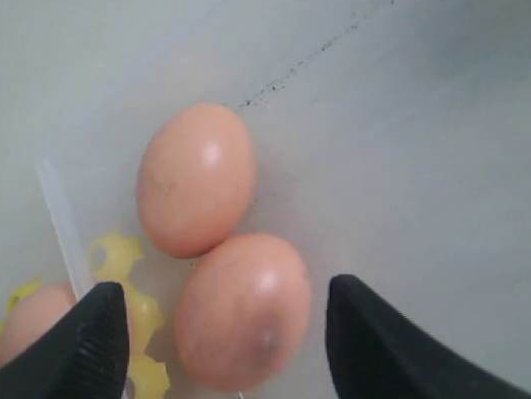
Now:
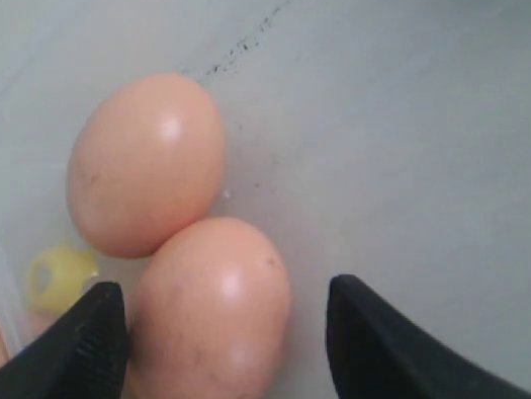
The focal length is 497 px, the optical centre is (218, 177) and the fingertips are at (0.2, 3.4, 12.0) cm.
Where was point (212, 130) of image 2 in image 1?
[247, 151]
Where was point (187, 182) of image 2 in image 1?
[229, 196]
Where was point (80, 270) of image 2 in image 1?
[128, 255]
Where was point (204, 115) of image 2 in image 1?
[242, 140]
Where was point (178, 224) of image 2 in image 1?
[222, 231]
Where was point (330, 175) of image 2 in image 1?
[336, 191]
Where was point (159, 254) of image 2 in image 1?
[208, 257]
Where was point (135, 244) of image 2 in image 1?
[188, 246]
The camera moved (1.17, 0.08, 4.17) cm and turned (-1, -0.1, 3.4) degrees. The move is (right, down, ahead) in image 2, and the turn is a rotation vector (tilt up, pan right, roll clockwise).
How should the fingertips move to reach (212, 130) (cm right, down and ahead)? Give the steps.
Same point in image 1: (247, 151)
Lens distortion: small
With the camera's turn undone = (247, 151) rotated by (1, 0.1, -3.4) degrees = (246, 141)
Disparity in x = 246 − 212 = 34 px
Pixels from centre = 246 − 218 = 28 px
Depth = (focal length × move right − pixels from centre × move ahead) / disparity = (497 × 1.17 − 28 × 4.17) / 34 = (581.49 − 116.76) / 34 = 464.73 / 34 = 13.7 cm
Right of the camera = (x − centre x) × depth / focal length = (212 − 218) × 13.7 / 497 = -0.2 cm
Down from the camera = (y − centre y) × depth / focal length = (130 − 177) × 13.7 / 497 = -1.3 cm
From the fingertips = (right, down, depth) − fingertips = (-0.2, -1.3, 13.7) − (0.2, 3.4, 12.0) = (-0.4, -4.7, 1.7) cm
Between the fingers? no
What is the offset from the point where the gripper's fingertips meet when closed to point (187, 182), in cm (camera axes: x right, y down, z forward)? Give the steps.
Same point in image 1: (229, 196)
Lens distortion: small
With the camera's turn undone = (229, 196) rotated by (1, 0.1, -3.4) degrees = (231, 187)
Disparity in x = 231 − 187 = 44 px
Pixels from centre = 231 − 218 = 13 px
Depth = (focal length × move right − pixels from centre × move ahead) / disparity = (497 × 1.17 − 13 × 4.17) / 44 = (581.49 − 54.21) / 44 = 527.28 / 44 = 12.0 cm
Right of the camera = (x − centre x) × depth / focal length = (187 − 218) × 12.0 / 497 = -0.7 cm
Down from the camera = (y − centre y) × depth / focal length = (182 − 177) × 12.0 / 497 = 0.1 cm
From the fingertips = (right, down, depth) − fingertips = (-0.7, 0.1, 12.0) − (0.2, 3.4, 12.0) = (-0.9, -3.3, 0.0) cm
Between the fingers? no
